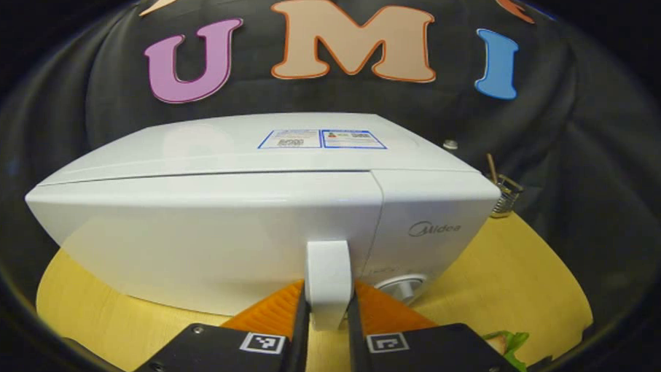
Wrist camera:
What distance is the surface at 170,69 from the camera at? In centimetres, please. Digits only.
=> 40.6
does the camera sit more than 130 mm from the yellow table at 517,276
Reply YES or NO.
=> YES.
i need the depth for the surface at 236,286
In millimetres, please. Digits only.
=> 152
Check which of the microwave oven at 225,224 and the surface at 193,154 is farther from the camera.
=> surface at 193,154
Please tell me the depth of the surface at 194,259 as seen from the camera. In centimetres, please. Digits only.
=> 12.9
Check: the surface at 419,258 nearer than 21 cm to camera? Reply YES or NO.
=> YES.
